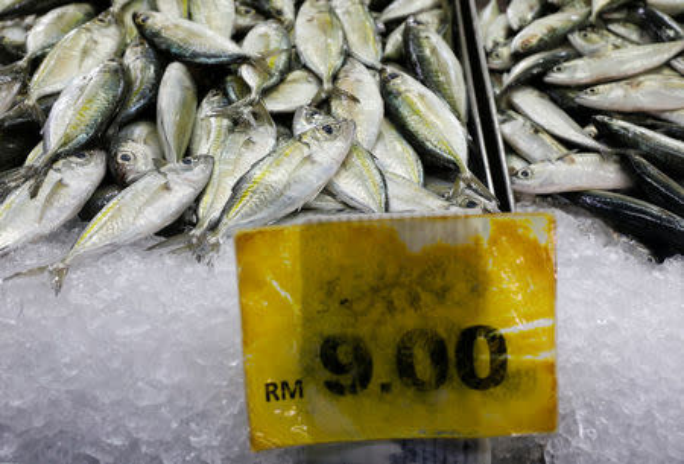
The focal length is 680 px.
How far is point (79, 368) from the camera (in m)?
0.459
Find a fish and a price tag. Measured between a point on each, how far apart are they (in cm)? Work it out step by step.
Fish: pixel (136, 213), depth: about 53.5 cm
Price tag: pixel (397, 327), depth: about 41.7 cm
Offset in the image plane: about 20.9 cm
Depth offset = 53.5 - 41.7 = 11.8 cm
Straight-line distance = sqrt(offset in the image plane^2 + depth offset^2) = sqrt(20.9^2 + 11.8^2) = 24.0 cm
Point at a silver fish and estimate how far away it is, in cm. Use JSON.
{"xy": [573, 175], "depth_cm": 64.0}
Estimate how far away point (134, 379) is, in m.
0.456
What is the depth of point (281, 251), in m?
0.417
